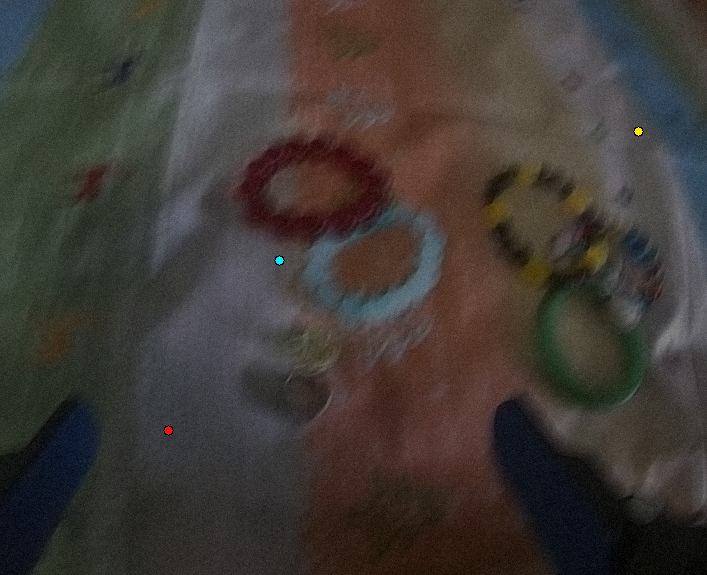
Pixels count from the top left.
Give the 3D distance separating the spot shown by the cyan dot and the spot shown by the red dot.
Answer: About 9.1 centimeters
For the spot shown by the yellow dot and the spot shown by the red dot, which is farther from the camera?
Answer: The spot shown by the yellow dot
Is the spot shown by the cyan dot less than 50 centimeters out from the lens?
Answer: Yes
